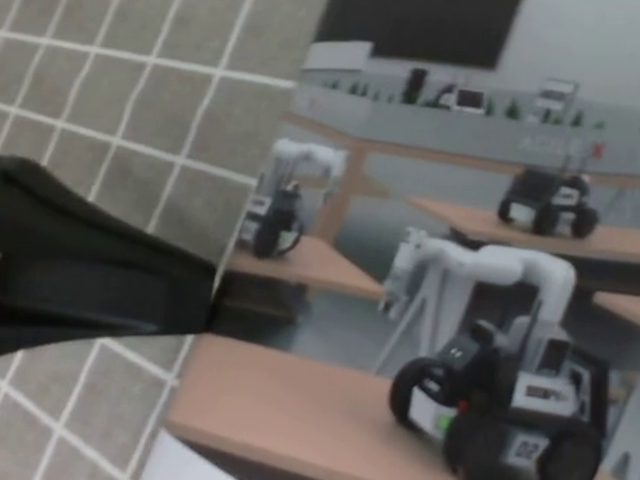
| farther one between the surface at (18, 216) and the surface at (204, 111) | The surface at (204, 111). |
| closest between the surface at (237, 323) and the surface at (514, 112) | The surface at (514, 112). |
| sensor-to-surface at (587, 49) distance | 21.3 centimetres. |
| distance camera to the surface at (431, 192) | 22.9 centimetres. |
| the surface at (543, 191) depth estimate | 20.9 centimetres. |
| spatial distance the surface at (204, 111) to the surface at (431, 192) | 15.0 centimetres. |
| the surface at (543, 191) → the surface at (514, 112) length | 2.4 centimetres. |
